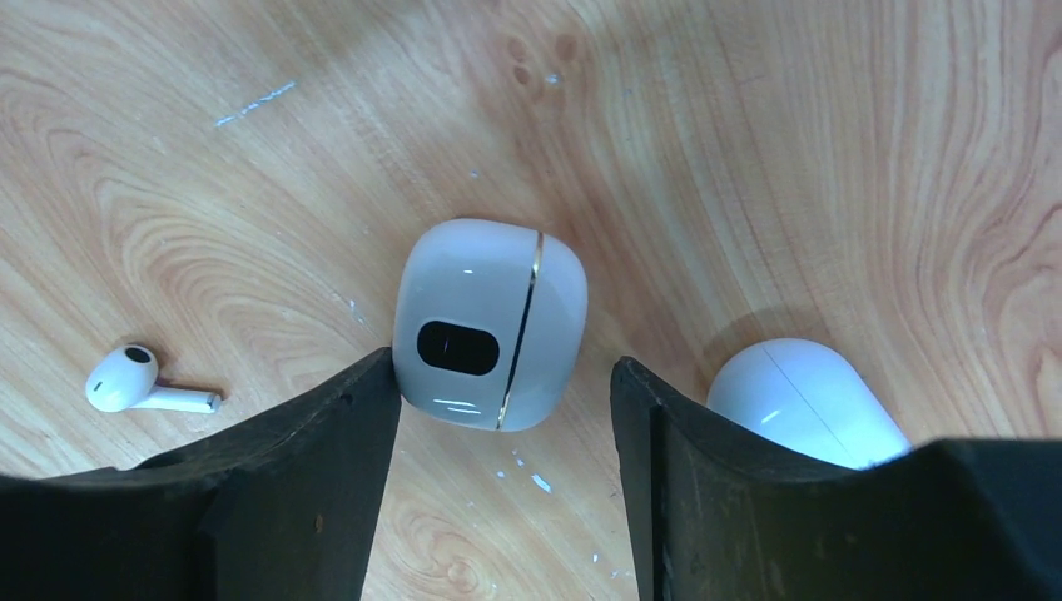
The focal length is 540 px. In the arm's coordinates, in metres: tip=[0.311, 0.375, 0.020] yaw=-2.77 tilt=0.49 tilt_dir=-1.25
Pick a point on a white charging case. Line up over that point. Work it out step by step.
White charging case: pixel (492, 291)
Where the gripper would land: (504, 362)
Error right in the picture ~ -0.001 m
Error up in the picture ~ 0.030 m
Picture right, in the arm's axes = (cos(yaw), sin(yaw)) = (cos(-2.77), sin(-2.77)) = (-0.932, -0.363)
Picture up, in the arm's axes = (-sin(yaw), cos(yaw)) = (0.363, -0.932)
Move = error right * picture right + error up * picture up = -0.001 * (-0.932, -0.363) + 0.030 * (0.363, -0.932) = (0.012, -0.028) m
Target = tip + move = (0.311, 0.375) + (0.012, -0.028) = (0.323, 0.347) m
Length of the move = sqrt(0.012**2 + (-0.028)**2) = 0.030 m
Lined up to begin with (within 0.02 m)? 0.030 >= 0.02, so no
